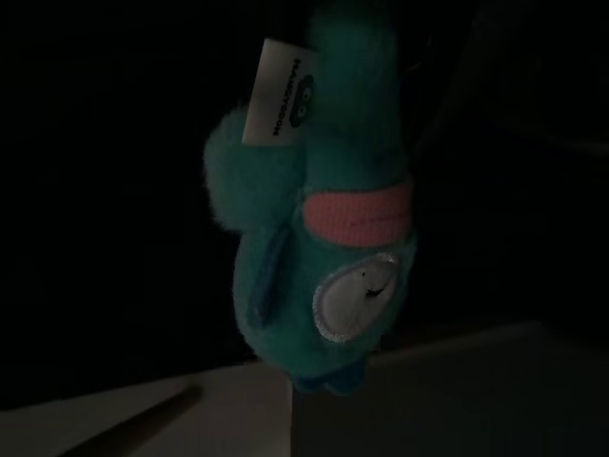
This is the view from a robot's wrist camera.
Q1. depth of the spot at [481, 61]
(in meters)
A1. Approx. 0.085 m.

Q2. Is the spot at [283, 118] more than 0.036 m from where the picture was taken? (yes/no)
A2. Yes.

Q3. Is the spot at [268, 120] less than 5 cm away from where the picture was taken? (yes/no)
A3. No.

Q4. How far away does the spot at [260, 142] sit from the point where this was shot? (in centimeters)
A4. Approx. 8.1 cm.

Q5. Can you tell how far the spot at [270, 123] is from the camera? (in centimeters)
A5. Approx. 7.7 cm.

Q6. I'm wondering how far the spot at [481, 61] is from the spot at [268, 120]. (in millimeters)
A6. Approx. 51 mm.

